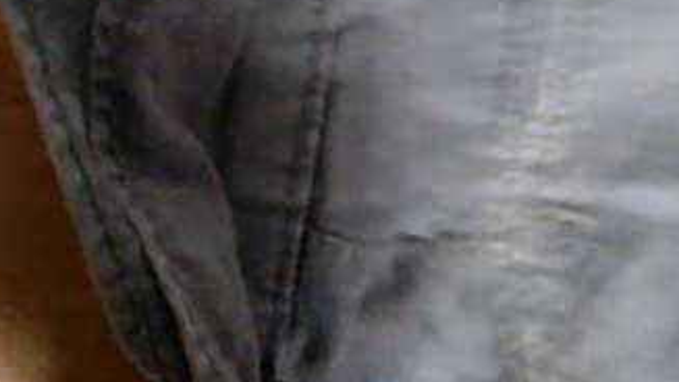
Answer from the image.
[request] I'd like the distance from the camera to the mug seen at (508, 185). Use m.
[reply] Not in frame.
[request] Give the pixel coordinates of a blue garment.
[reply] (565, 158)
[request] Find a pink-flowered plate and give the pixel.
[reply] No pink-flowered plate in this image.
